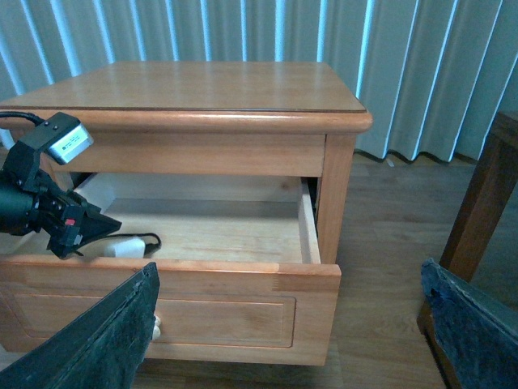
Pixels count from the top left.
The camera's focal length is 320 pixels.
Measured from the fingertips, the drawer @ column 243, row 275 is 19.6 centimetres away.
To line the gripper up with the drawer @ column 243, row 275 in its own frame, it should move 2.3 centimetres left and 13.5 centimetres down.
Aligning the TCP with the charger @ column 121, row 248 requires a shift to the left.
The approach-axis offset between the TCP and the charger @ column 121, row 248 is 27.1 centimetres.
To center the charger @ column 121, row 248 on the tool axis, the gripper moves 19.8 centimetres left and 21.0 centimetres down.
